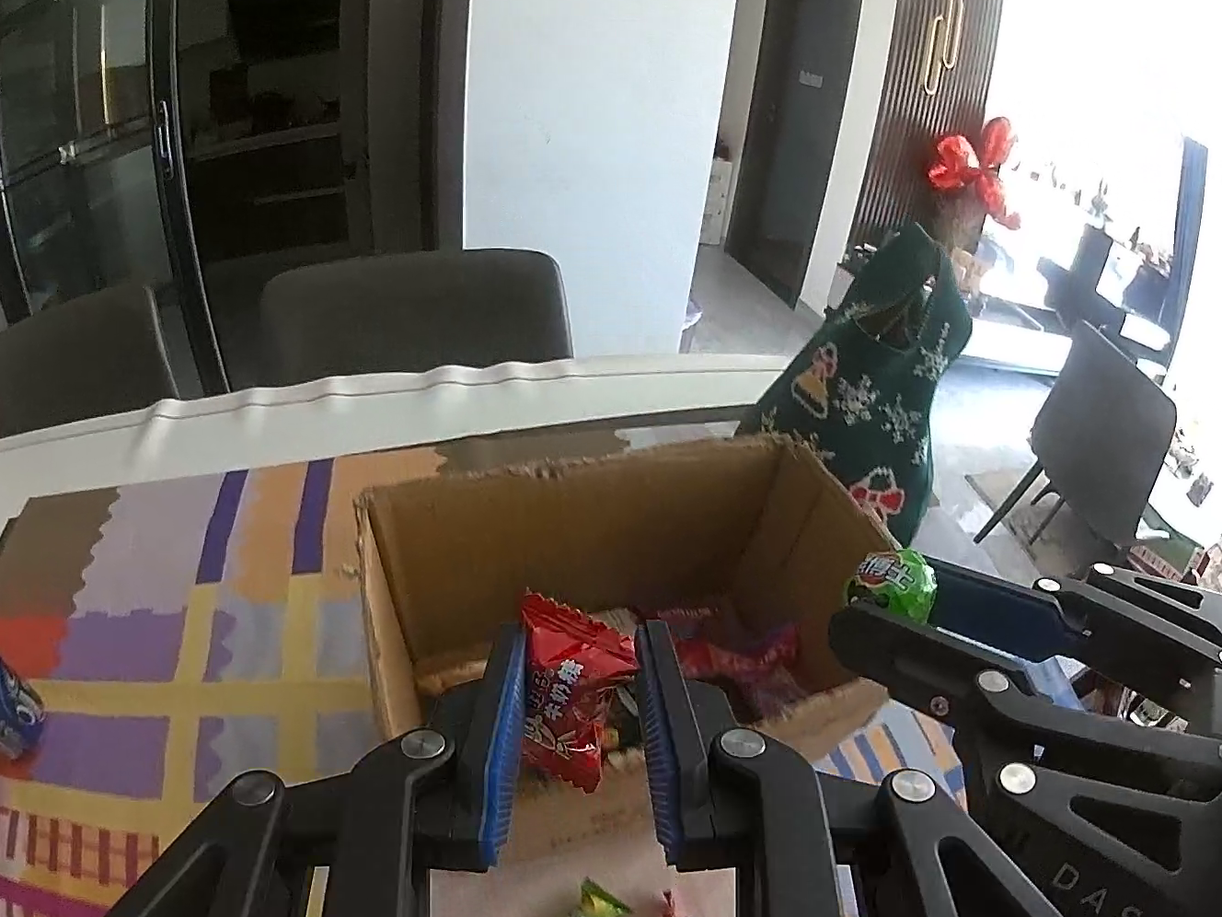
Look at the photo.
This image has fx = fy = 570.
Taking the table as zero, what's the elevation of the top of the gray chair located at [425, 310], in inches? Approx. 3.8 inches
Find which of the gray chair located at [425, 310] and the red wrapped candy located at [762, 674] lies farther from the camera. The gray chair
